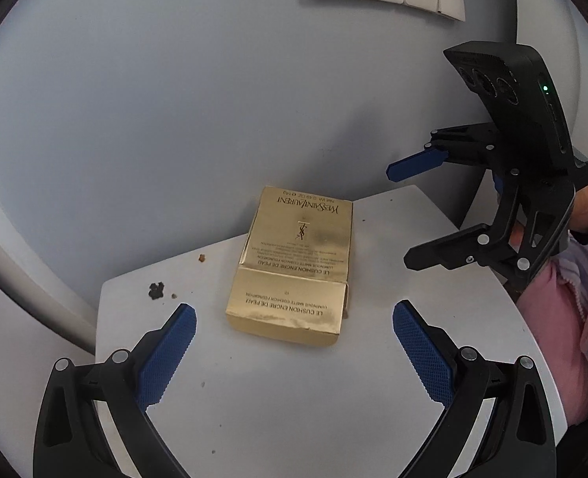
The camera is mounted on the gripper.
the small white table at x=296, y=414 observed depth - 0.129 m
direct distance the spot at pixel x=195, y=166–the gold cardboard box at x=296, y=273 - 0.116 m
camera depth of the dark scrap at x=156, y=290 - 0.199 m
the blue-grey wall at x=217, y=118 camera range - 0.158 m
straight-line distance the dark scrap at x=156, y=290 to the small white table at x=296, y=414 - 0.163 m
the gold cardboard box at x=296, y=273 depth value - 0.164 m
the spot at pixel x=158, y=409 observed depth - 0.129 m
